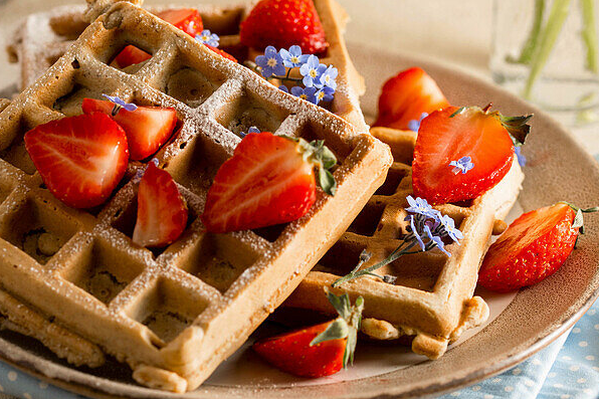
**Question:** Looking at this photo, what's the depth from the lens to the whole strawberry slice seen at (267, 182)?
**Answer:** The whole strawberry slice seen at (267, 182) sits about 56 centimeters away.

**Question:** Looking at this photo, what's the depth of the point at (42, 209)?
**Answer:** The point at (42, 209) sits about 58 centimeters away.

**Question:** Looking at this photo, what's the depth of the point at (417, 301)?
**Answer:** The point at (417, 301) sits about 56 centimeters away.

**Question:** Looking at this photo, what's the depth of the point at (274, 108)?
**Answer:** The point at (274, 108) sits about 60 centimeters away.

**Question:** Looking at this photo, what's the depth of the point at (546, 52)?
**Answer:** The point at (546, 52) sits about 76 centimeters away.

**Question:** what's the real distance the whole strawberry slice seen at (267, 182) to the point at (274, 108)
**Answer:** About 5 centimeters.

